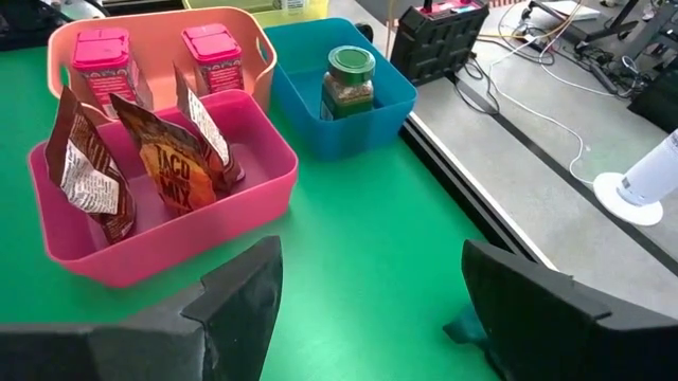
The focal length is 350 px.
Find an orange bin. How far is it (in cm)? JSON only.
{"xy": [154, 28], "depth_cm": 39.8}
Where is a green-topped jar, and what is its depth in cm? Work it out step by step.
Pixel: (346, 100)
Opposite edges: (346, 115), (350, 46)
Size in the image = √((350 − 346)² + (115 − 46)²) = 69 px
Physical size ≈ 6.7 cm
Depth = focal length × physical size ÷ size in the image = 350 × 6.7 ÷ 69 = 34.0 cm
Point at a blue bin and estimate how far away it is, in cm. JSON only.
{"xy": [340, 138], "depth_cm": 36.0}
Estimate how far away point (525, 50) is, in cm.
238.4
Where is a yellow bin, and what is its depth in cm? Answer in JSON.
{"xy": [271, 17], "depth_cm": 46.7}
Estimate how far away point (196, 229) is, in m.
0.271
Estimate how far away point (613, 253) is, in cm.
139.9
